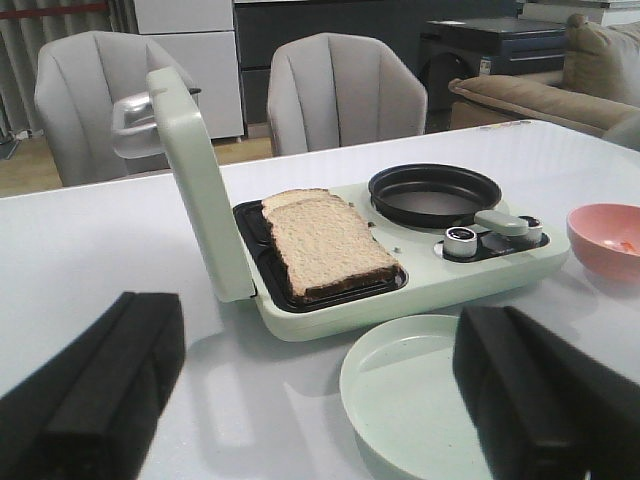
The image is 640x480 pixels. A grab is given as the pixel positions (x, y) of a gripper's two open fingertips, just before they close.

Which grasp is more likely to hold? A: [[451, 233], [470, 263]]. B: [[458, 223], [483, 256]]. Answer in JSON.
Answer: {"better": "A", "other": "slips"}

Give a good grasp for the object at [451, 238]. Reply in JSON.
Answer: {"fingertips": [[442, 231], [471, 266]]}

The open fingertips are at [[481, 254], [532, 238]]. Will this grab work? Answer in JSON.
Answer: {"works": true}

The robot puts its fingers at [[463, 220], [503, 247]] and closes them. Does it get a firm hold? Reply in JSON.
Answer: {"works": false, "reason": "finger_hits_object"}

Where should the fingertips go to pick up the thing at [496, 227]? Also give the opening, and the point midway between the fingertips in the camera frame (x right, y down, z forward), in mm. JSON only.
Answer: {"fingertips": [[474, 226], [521, 258]], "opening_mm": 75, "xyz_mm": [186, 25, 521]}

